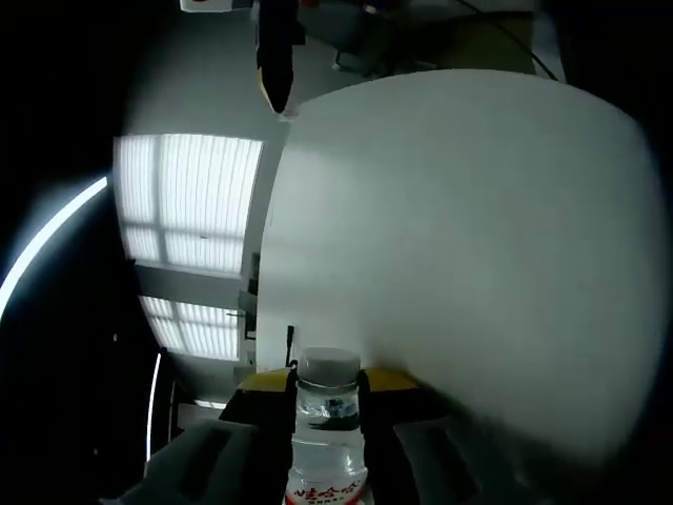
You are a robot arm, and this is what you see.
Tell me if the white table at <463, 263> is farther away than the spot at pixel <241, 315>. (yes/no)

no

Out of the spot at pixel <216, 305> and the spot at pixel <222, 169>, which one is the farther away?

the spot at pixel <216, 305>

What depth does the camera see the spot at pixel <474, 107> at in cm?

approx. 7 centimeters

